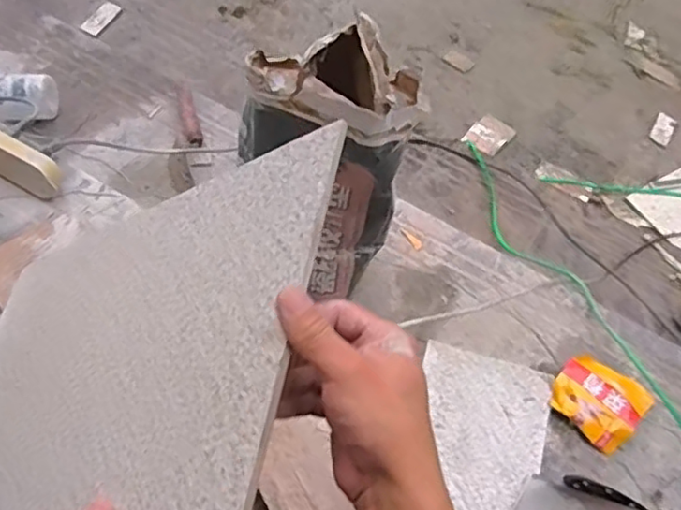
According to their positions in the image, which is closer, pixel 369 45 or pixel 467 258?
pixel 369 45

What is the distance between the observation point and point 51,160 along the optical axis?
0.904m

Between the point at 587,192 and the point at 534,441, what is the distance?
3.514 feet

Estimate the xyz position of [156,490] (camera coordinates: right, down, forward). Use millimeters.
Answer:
(-117, 151, 381)

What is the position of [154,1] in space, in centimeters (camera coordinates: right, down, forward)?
(-50.7, -68.7, 166.3)

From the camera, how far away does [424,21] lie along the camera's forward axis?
193.9 cm

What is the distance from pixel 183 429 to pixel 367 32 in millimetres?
614

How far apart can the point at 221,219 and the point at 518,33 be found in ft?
5.670

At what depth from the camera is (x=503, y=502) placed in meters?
0.753

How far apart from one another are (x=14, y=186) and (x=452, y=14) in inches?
58.56

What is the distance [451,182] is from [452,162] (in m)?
0.057

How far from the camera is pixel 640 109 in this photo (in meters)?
1.860

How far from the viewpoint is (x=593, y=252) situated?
136.4 centimetres

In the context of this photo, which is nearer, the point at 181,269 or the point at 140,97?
the point at 181,269

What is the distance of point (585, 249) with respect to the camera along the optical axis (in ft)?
4.498

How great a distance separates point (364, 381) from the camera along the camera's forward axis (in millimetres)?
338

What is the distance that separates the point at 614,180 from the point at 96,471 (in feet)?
5.327

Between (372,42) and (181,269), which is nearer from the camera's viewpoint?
(181,269)

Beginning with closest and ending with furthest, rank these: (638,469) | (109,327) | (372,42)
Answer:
(109,327) → (372,42) → (638,469)

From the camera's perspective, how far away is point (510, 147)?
1765 millimetres

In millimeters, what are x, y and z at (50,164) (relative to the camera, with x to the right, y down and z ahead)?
(-431, -135, 890)

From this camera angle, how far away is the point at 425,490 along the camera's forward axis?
0.331 metres

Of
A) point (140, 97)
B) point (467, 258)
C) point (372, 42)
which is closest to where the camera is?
point (372, 42)
